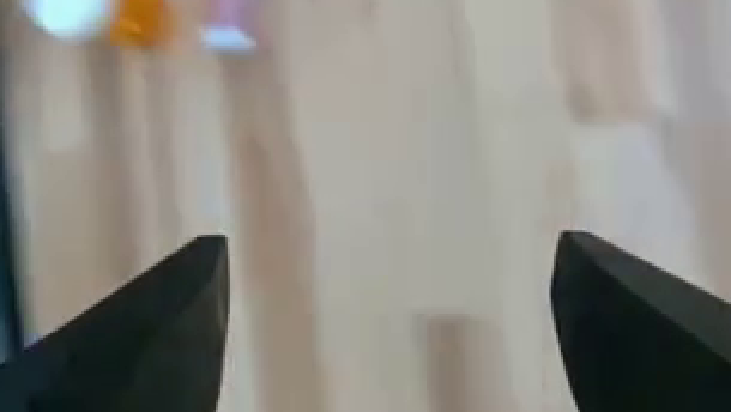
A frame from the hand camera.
- Where along the depth axis is point [123, 243], counting from the camera?
A: 433 millimetres B: 284 millimetres
- A
- What is the depth value of point [25, 312]?
A: 235 millimetres B: 452 millimetres
- B
- Which is the closer of the two, point [535, 34] or point [85, 101]?
A: point [85, 101] B: point [535, 34]
- B
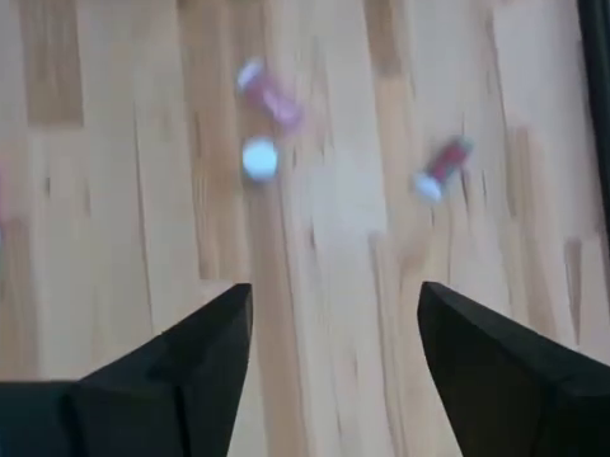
- Where along the depth axis is point [362, 38], counting from the camera?
A: 1843 millimetres B: 392 millimetres C: 850 millimetres D: 3999 millimetres
- B
- What is the depth value of point [421, 199]?
A: 390 millimetres B: 274 millimetres
- A
- Which is the closer of the two, point [167, 367] or point [319, 125]?
A: point [319, 125] B: point [167, 367]
- B
